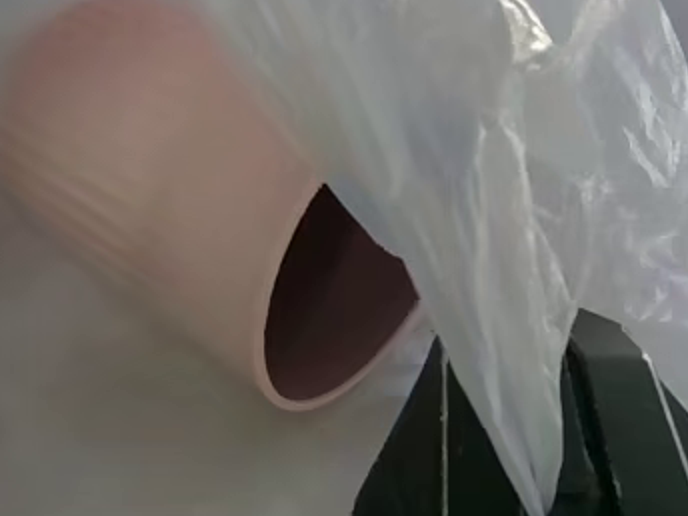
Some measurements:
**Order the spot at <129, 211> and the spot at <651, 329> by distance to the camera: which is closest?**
the spot at <651, 329>

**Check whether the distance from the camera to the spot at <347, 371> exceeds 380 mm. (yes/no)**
no

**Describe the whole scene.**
A pale pink, hollow, cup-like object lies tilted on a plain light grey surface, with its dark opening facing the lower right. Crumpled translucent plastic hangs across the right side and covers part of its rim. Dark gripper parts show at the bottom right, partly behind the plastic.

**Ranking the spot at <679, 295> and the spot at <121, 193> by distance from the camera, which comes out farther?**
the spot at <121, 193>

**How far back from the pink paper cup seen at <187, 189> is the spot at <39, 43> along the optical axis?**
36 mm

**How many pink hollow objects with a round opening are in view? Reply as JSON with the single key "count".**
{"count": 1}

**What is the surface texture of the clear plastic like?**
Shiny, wrinkled and creased

